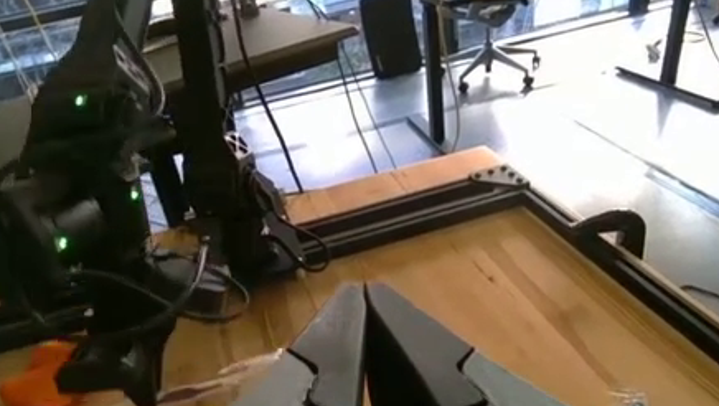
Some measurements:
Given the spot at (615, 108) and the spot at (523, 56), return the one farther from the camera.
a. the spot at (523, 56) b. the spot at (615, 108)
a. the spot at (523, 56)
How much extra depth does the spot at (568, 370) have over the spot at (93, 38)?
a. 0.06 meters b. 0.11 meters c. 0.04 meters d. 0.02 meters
b. 0.11 meters
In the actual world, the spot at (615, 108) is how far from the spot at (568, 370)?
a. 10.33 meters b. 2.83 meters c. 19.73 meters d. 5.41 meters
b. 2.83 meters
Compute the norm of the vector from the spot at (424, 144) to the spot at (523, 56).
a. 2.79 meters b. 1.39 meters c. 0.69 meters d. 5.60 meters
b. 1.39 meters
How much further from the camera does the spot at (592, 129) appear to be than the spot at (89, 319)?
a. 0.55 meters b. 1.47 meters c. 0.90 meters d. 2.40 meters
d. 2.40 meters
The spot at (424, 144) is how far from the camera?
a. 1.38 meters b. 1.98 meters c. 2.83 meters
c. 2.83 meters
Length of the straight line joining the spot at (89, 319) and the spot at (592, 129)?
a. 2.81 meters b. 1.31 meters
a. 2.81 meters
